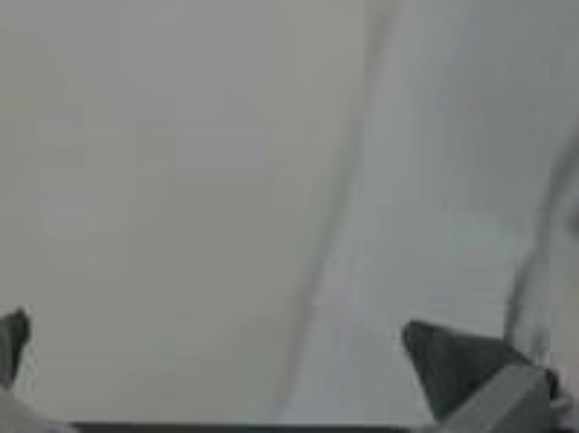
**Question:** The surface at (525, 42) and the surface at (242, 207): which is further from the camera?
**Answer:** The surface at (242, 207)

**Question:** depth from camera for the surface at (373, 21)
Use centimetres.
**Answer:** 65.2 centimeters

**Question:** How far is the surface at (295, 271) located from the surface at (525, 42) in centimetres?
**Answer:** 30.2 centimeters

**Question:** I'd like the distance from the camera to the surface at (295, 271). Use centimetres.
**Answer:** 71.8 centimeters

**Question:** Distance from camera to the surface at (263, 292): does it exceed 47 centimeters? Yes or no?
**Answer:** Yes

